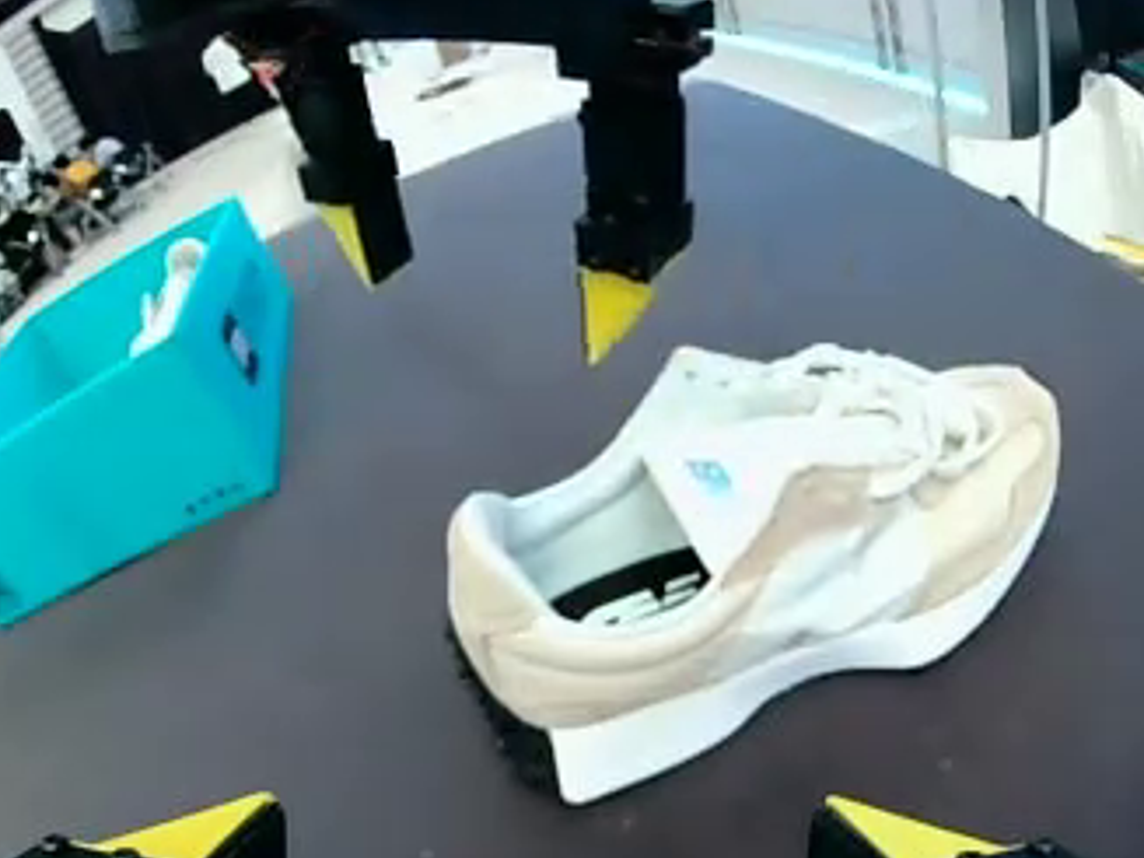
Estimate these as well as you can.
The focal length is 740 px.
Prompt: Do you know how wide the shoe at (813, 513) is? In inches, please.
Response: Best guess: 5.3 inches.

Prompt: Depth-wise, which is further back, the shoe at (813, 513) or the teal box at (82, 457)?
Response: The teal box, I'd say.

